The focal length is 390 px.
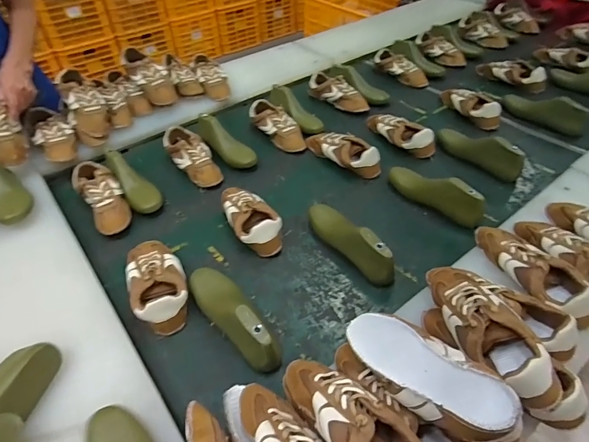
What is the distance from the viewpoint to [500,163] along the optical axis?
3.256ft

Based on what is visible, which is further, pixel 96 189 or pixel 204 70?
pixel 204 70

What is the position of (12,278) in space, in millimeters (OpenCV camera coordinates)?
(-522, 107, 716)

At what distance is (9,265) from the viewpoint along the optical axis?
0.737 m

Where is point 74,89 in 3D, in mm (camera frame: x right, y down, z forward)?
(-587, -352, 1033)

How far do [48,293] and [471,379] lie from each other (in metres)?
0.702

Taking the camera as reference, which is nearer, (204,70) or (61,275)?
(61,275)

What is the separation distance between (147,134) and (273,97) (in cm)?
40.1

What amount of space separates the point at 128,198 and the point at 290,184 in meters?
0.397

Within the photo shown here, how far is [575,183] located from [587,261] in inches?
13.64

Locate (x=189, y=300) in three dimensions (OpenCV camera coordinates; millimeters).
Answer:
(-198, 151, 731)

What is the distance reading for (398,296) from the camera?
2.457ft

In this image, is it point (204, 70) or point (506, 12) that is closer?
point (204, 70)

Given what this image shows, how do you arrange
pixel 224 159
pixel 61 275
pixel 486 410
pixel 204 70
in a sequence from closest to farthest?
pixel 486 410
pixel 61 275
pixel 224 159
pixel 204 70

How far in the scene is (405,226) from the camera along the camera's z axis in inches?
37.75

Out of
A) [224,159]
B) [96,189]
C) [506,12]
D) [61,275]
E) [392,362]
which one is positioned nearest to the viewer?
[392,362]

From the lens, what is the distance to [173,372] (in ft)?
2.092

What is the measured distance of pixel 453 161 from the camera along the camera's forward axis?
40.59 inches

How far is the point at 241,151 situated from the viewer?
1.023 m

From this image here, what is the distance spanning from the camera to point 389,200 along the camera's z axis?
3.166ft

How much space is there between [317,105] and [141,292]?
0.885 metres

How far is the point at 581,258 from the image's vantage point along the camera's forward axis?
0.662 meters

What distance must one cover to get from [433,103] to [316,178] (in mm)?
603
